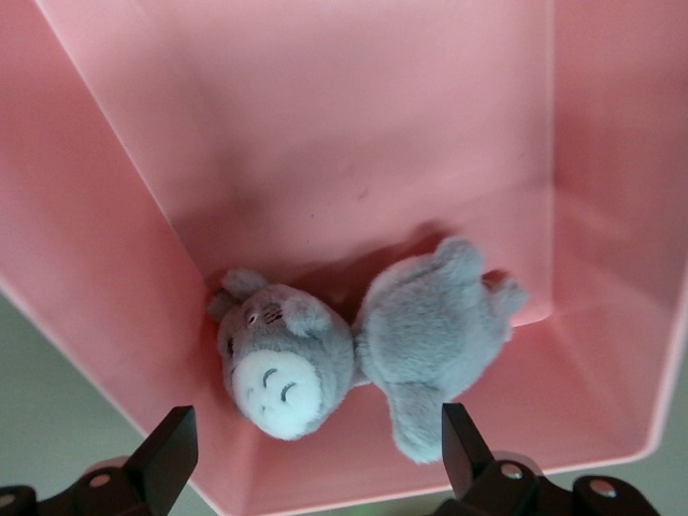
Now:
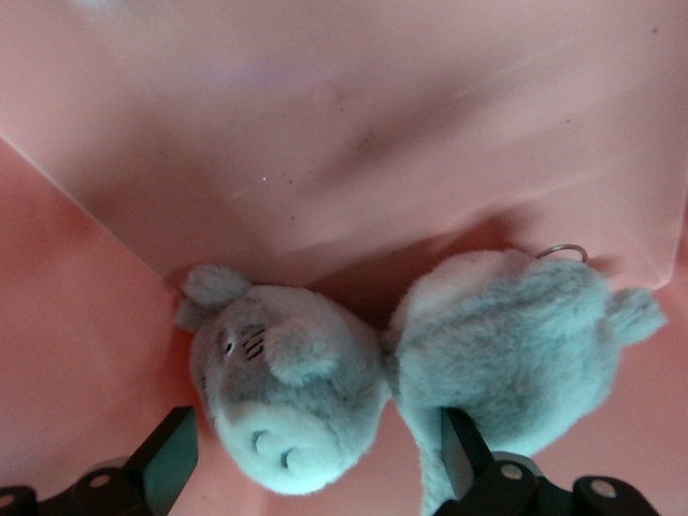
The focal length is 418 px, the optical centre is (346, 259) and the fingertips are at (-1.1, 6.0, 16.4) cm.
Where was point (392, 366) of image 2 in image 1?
[361, 337]
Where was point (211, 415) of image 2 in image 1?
[231, 368]
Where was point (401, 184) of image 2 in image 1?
[375, 211]
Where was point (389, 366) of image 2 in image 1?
[358, 341]
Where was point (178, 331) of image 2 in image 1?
[208, 320]
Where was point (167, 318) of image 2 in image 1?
[201, 309]
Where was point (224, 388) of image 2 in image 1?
[249, 341]
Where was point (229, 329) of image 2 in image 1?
[255, 305]
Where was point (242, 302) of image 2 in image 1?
[264, 291]
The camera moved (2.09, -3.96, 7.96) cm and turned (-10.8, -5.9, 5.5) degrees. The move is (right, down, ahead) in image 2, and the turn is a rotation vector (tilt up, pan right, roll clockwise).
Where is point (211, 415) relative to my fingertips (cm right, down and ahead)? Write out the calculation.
Same point in image 1: (231, 368)
Lens distortion: small
With the camera's turn undone = (231, 368) rotated by (10.8, 5.9, -5.5) degrees = (286, 293)
Parallax in y = 293 - 415 = -122 px
Pixels from centre = 293 - 259 = 34 px
Depth = (focal length × move down - pixels from centre × move ahead) / parallax = (418 × (-3.96) - 34 × 7.96) / (-122) = (-1655.28 - 270.64) / (-122) = -1925.92 / (-122) = 15.8 cm
Right of the camera = (x - centre x) × depth / focal length = (211 - 346) × 15.8 / 418 = -5.1 cm
Down from the camera = (y - centre y) × depth / focal length = (415 - 259) × 15.8 / 418 = 5.9 cm
From the fingertips = (right, down, depth) - fingertips = (-5.1, 5.9, 15.8) - (-1.1, 6.0, 16.4) = (-4.0, -0.1, -0.6) cm
Would the fingertips close on that exact spot? maybe
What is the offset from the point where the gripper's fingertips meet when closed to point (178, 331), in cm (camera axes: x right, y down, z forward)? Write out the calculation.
Same point in image 1: (208, 320)
Lens distortion: small
With the camera's turn undone = (208, 320) rotated by (10.8, 5.9, -5.5) degrees = (258, 251)
Parallax in x = 258 - 178 = 80 px
Pixels from centre = 258 - 346 = -88 px
Depth = (focal length × move right - pixels from centre × move ahead) / parallax = (418 × 2.09 - (-88) × 7.96) / 80 = (873.62 - (-700.48)) / 80 = 1574.1 / 80 = 19.7 cm
Right of the camera = (x - centre x) × depth / focal length = (178 - 346) × 19.7 / 418 = -7.9 cm
Down from the camera = (y - centre y) × depth / focal length = (331 - 259) × 19.7 / 418 = 3.4 cm
From the fingertips = (right, down, depth) - fingertips = (-7.9, 3.4, 19.7) - (-1.1, 6.0, 16.4) = (-6.8, -2.6, 3.3) cm
Would the fingertips close on that exact spot? no
